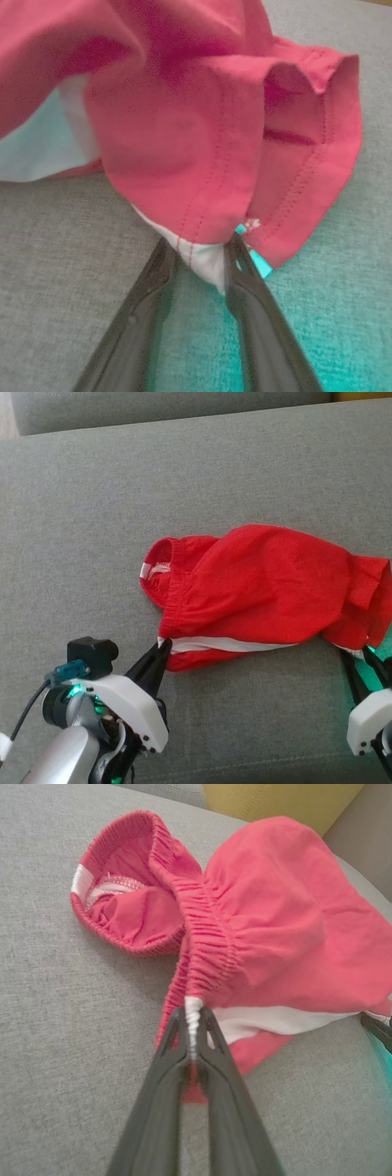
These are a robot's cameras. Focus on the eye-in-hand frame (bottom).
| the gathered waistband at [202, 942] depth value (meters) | 0.104 |
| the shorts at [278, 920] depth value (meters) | 0.121 |
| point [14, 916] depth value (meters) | 0.146 |
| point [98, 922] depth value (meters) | 0.158 |
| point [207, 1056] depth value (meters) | 0.077 |
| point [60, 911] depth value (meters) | 0.161 |
